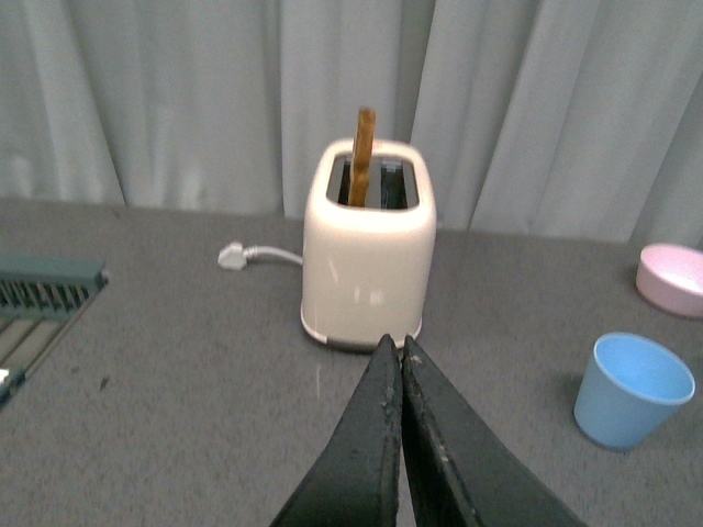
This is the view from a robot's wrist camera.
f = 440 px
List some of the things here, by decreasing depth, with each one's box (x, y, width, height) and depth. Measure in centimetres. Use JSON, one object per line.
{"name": "pink bowl", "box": [636, 244, 67, 73], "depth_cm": 63.4}
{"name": "green dish rack", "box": [0, 255, 107, 150], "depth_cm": 59.0}
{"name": "white power plug", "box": [217, 242, 86, 28], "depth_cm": 58.6}
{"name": "white toaster", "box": [301, 139, 135, 210], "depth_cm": 41.0}
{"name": "blue plastic cup", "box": [573, 333, 122, 117], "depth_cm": 40.5}
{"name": "brown wooden stick", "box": [348, 108, 28, 100], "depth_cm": 38.3}

